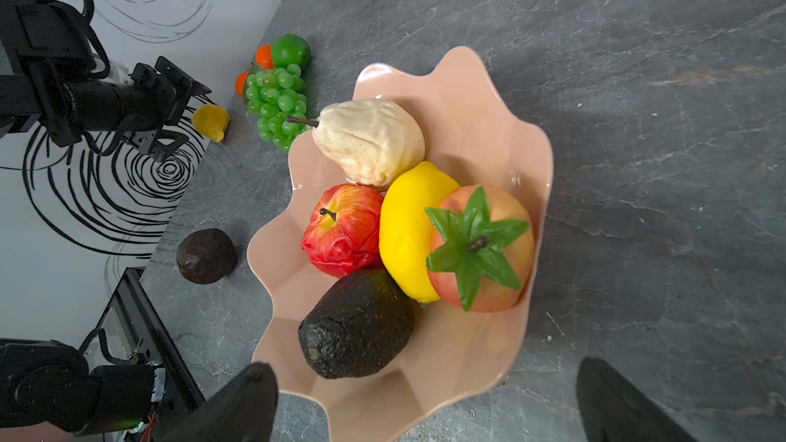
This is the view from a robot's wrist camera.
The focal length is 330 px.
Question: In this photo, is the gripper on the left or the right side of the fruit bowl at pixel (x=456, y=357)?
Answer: left

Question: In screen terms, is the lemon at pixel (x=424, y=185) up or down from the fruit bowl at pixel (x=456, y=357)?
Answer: up

